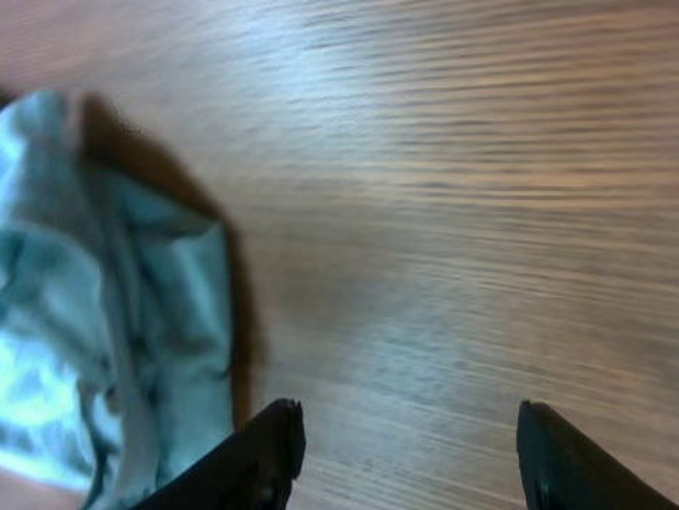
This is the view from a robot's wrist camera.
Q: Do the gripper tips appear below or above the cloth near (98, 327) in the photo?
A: The gripper tips appear below the cloth near (98, 327) in the photo.
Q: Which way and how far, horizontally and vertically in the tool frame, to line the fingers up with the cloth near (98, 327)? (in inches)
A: The gripper should go 4.9 inches left and 1.2 inches down.
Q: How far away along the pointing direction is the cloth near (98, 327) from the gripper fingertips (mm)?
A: It's 78 millimetres.
